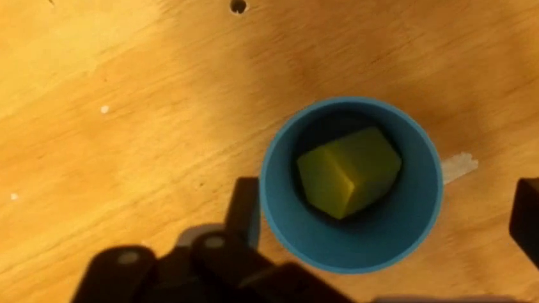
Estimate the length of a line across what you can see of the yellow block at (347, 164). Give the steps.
Actual size: about 4.0 cm
Edges: (337, 138), (365, 208)
Apparent size = sqrt((365 - 337)^2 + (208 - 138)^2) = 75 px
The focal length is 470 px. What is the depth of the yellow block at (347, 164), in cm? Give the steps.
Distance from the camera = focal length * actual size / apparent size = 470 * 4.0 / 75 = 25.1 cm
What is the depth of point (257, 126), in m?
0.291
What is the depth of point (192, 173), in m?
0.297
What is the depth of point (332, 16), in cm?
27.9
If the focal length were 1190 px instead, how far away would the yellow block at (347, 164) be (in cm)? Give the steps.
Distance from the camera = focal length * actual size / apparent size = 1190 * 4.0 / 75 = 63.5 cm
